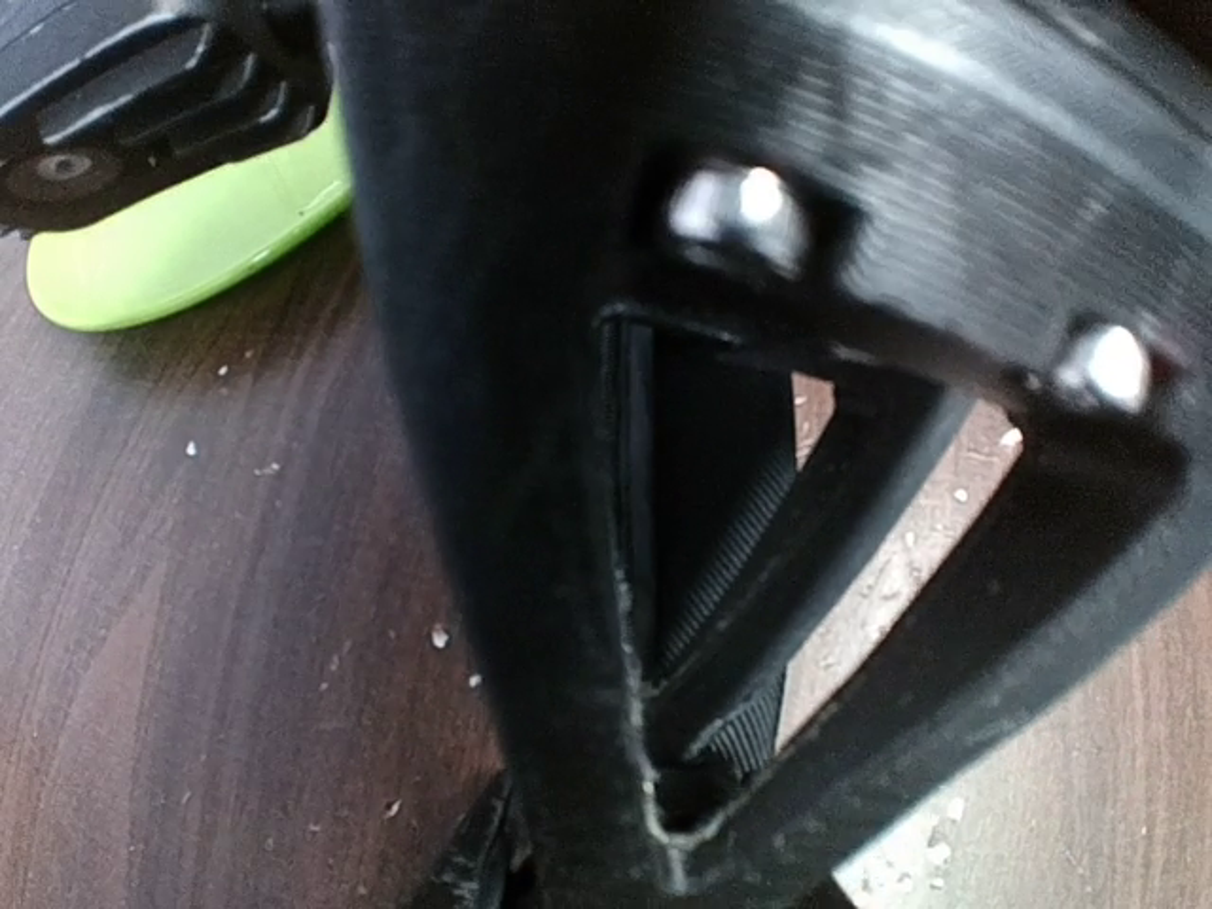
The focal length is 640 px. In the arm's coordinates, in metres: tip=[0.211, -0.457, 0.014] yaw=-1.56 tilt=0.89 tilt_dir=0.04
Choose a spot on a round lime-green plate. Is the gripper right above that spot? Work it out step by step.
Round lime-green plate: at (192, 241)
Spot straight below the gripper: (629, 804)
Error right in the image ≈ -0.133 m
Error up in the image ≈ 0.135 m
Image right, in the arm's axes = (cos(yaw), sin(yaw)) = (cos(-1.56), sin(-1.56)) = (0.011, -1.000)
Image up, in the arm's axes = (-sin(yaw), cos(yaw)) = (1.000, 0.011)
Move = error right × image right + error up × image up = -0.133 × (0.011, -1.000) + 0.135 × (1.000, 0.011) = (0.134, 0.134) m
Target = tip + move = (0.211, -0.457) + (0.134, 0.134) = (0.345, -0.323) m
Length of the move = √(0.134² + 0.134²) = 0.190 m
Lined up (within 0.02 m)? 0.190 ≥ 0.02, so no
